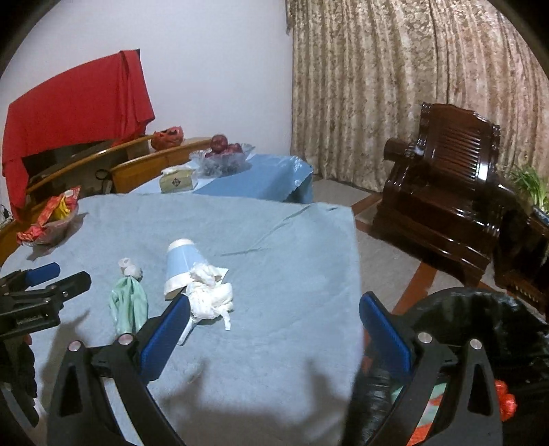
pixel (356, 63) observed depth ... 4.7 ft
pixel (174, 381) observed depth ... 0.5 ft
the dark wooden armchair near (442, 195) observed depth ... 3.2 ft
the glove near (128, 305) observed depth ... 0.7 ft
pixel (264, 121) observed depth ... 6.9 ft
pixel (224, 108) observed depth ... 5.7 ft
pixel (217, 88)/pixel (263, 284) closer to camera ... pixel (263, 284)
